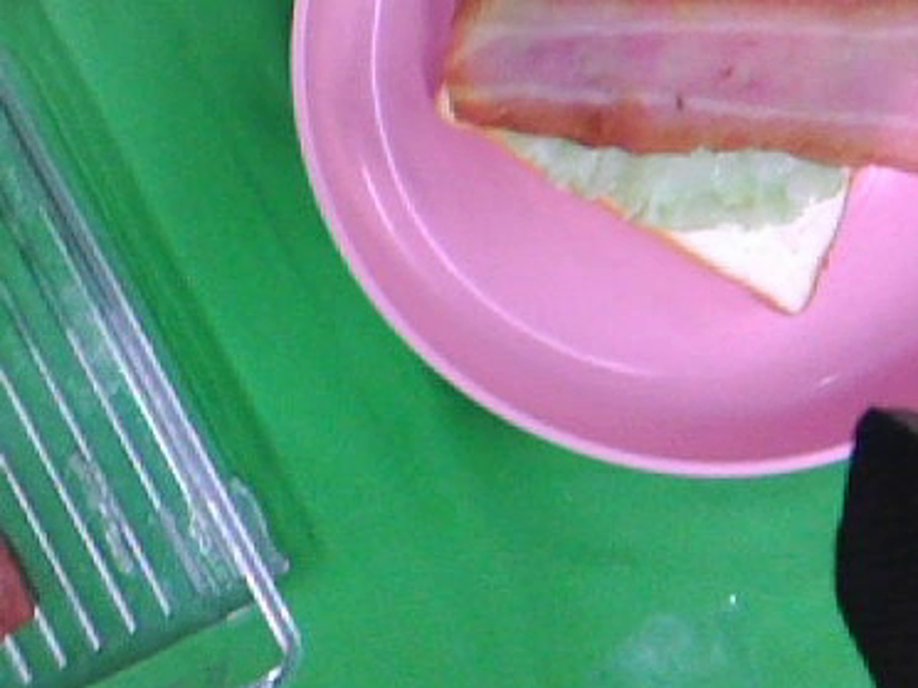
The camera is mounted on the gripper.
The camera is thirty-four centimetres above the work surface.
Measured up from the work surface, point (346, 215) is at three centimetres.
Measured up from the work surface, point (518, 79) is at three centimetres.
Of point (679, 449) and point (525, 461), point (679, 449) is higher.
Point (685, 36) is three centimetres above the work surface.
